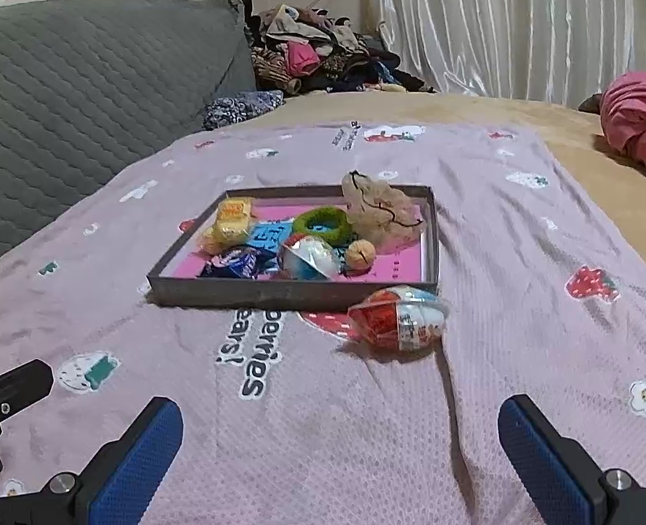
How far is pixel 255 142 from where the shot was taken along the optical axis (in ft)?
2.915

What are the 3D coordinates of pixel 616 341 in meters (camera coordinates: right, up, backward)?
(0.249, -0.063, -0.250)

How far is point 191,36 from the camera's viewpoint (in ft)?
4.067

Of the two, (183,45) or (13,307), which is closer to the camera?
(13,307)

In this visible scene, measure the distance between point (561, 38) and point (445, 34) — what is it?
0.859 meters

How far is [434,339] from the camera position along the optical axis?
28.0cm

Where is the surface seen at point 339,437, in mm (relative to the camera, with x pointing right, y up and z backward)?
(9, -109, -223)

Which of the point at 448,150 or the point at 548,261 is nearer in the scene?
the point at 548,261

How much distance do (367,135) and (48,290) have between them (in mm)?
706

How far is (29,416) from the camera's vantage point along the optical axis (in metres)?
0.249

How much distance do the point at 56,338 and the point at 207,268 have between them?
7.66 inches

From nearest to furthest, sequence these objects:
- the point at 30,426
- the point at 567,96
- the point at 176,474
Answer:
the point at 176,474 → the point at 30,426 → the point at 567,96

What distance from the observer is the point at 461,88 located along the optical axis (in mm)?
2139

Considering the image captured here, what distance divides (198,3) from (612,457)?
194.2 cm

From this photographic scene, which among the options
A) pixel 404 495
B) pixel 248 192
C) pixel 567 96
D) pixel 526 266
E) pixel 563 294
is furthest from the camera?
pixel 567 96

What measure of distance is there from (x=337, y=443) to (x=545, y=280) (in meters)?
0.265

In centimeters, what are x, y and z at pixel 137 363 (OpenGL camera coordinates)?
(-16.8, -8.8, -30.7)

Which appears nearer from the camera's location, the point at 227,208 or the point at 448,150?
the point at 227,208

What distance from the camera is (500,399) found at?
0.227 meters

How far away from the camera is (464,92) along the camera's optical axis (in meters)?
2.101

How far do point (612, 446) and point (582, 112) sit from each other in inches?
62.75

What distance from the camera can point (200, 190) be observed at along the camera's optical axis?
2.145 feet

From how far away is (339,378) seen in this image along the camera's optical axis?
27.0 cm
